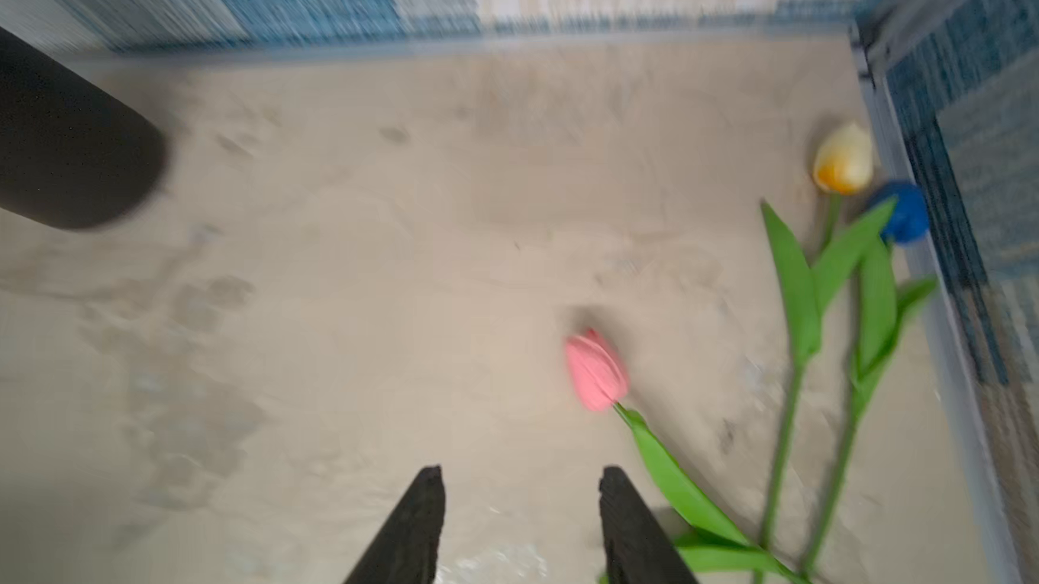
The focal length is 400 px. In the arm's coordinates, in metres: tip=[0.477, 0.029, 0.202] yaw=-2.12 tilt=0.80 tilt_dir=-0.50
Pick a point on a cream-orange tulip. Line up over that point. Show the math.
Cream-orange tulip: at (843, 159)
Spot straight below the gripper: (530, 445)
Error right in the picture ≈ 0.216 m
Error up in the picture ≈ 0.172 m
Picture right, in the arm's axes = (cos(yaw), sin(yaw)) = (cos(-2.12), sin(-2.12)) = (-0.522, -0.853)
Picture up, in the arm's axes = (-sin(yaw), cos(yaw)) = (0.853, -0.522)
Move = error right · picture right + error up · picture up = 0.216 · (-0.522, -0.853) + 0.172 · (0.853, -0.522) = (0.034, -0.274) m
Goal = tip + move = (0.477, 0.029) + (0.034, -0.274) = (0.511, -0.245) m
Distance to move = √(0.034² + (-0.274)²) = 0.276 m
Lined up to begin with (within 0.02 m)? 0.276 ≥ 0.02, so no
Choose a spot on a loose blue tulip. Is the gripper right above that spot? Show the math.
Loose blue tulip: at (901, 219)
Spot straight below the gripper: (530, 445)
Error right in the picture ≈ 0.242 m
Error up in the picture ≈ 0.129 m
Picture right, in the arm's axes = (cos(yaw), sin(yaw)) = (cos(-2.12), sin(-2.12)) = (-0.522, -0.853)
Picture up, in the arm's axes = (-sin(yaw), cos(yaw)) = (0.853, -0.522)
Move = error right · picture right + error up · picture up = 0.242 · (-0.522, -0.853) + 0.129 · (0.853, -0.522) = (-0.016, -0.274) m
Goal = tip + move = (0.477, 0.029) + (-0.016, -0.274) = (0.461, -0.245) m
Distance to move = √((-0.016)² + (-0.274)²) = 0.274 m
Lined up (within 0.02 m)? 0.274 ≥ 0.02, so no
